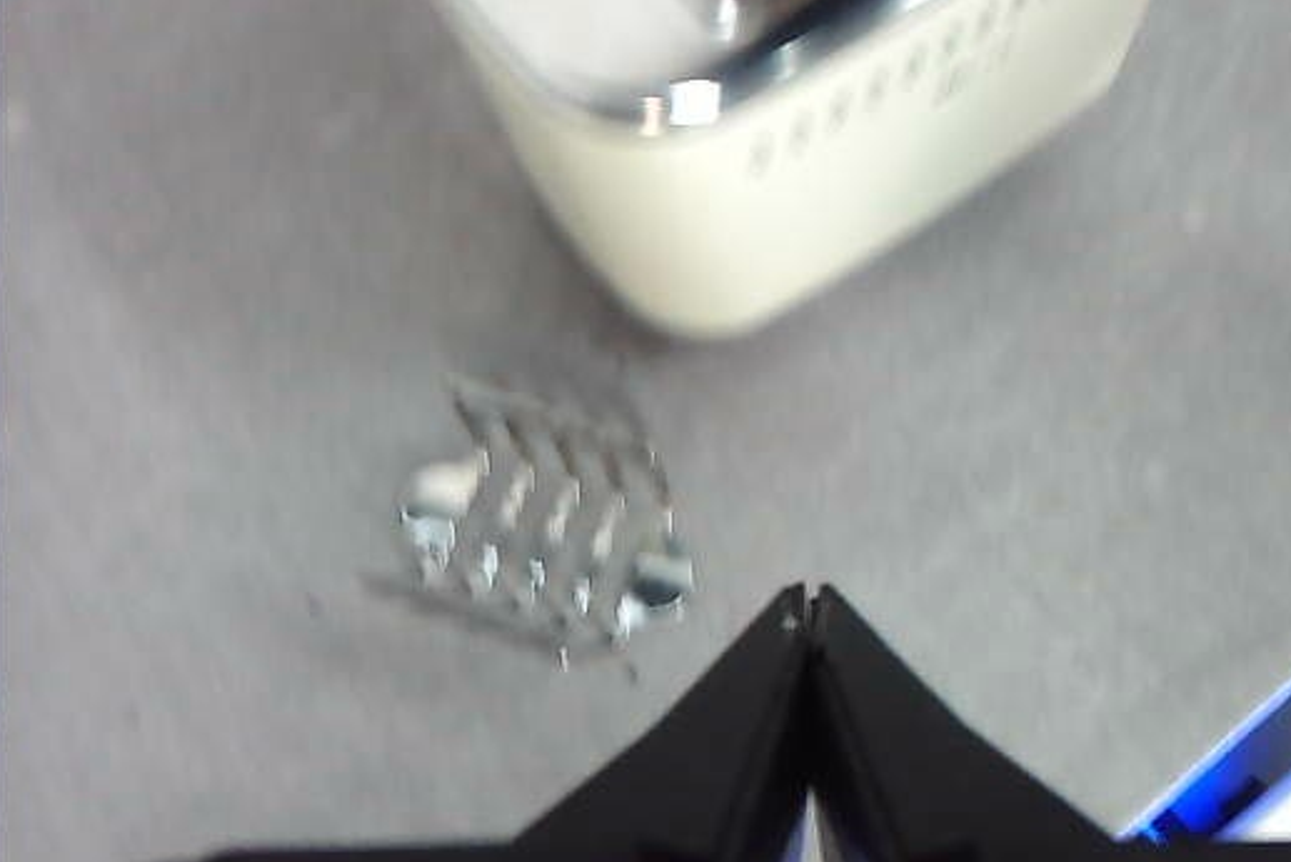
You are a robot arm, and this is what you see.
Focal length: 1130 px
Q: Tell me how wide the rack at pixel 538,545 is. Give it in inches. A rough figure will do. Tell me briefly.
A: From the image, the width of the rack at pixel 538,545 is estimated at 5 inches.
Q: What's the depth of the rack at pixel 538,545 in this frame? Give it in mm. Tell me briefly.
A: Seen from the camera, the rack at pixel 538,545 lies at a depth of 439 millimetres.
